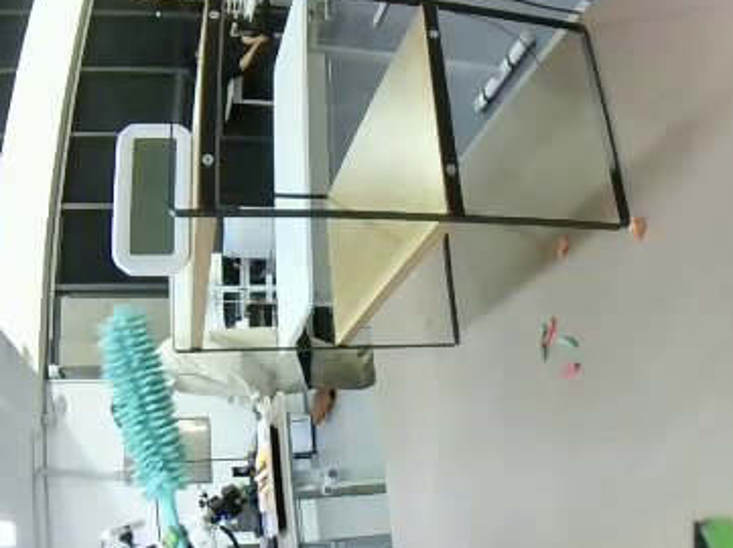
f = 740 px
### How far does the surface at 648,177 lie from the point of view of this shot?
54.8 cm

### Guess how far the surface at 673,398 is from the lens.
51.1 cm

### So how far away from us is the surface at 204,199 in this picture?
49.1 cm

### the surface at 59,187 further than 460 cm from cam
yes

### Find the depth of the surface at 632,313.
56.7 cm

